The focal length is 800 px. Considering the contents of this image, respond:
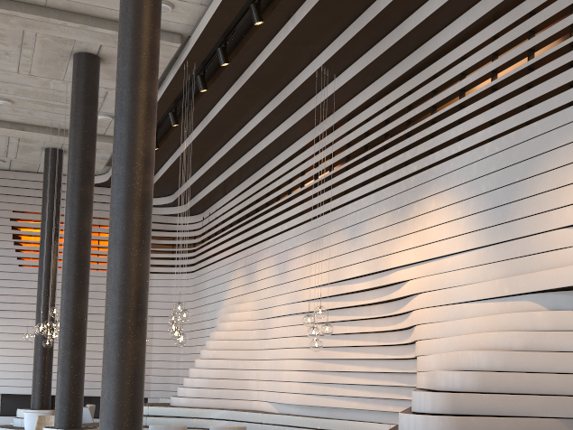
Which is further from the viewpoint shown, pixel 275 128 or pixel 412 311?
pixel 275 128

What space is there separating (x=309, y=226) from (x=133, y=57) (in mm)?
5474

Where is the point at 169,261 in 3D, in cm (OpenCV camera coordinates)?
(-285, 114, 1957)

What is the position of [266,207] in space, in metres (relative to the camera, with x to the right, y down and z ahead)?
(-0.36, -0.13, 14.85)

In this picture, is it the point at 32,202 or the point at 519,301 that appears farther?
the point at 32,202

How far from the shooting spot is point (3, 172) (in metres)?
19.3

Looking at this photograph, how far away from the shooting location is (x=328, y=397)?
1171cm

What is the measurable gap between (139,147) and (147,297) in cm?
133

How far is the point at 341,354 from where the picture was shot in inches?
449

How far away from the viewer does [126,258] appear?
708 cm

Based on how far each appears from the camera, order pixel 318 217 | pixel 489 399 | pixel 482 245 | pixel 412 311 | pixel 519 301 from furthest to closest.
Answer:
pixel 318 217, pixel 412 311, pixel 482 245, pixel 519 301, pixel 489 399

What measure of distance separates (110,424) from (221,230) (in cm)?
1111

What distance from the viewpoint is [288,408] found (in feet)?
41.7

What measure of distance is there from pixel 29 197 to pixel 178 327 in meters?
9.66

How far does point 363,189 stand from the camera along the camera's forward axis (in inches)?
421

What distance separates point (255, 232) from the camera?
48.8 ft

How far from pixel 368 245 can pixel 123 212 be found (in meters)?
4.08

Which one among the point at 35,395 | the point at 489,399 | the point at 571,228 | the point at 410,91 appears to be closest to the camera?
the point at 489,399

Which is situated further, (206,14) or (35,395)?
(35,395)

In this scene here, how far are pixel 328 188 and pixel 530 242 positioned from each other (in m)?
5.05

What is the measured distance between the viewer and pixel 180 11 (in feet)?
35.2

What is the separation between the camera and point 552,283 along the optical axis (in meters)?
6.71

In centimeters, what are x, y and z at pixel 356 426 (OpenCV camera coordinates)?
(101, 305, 1120)
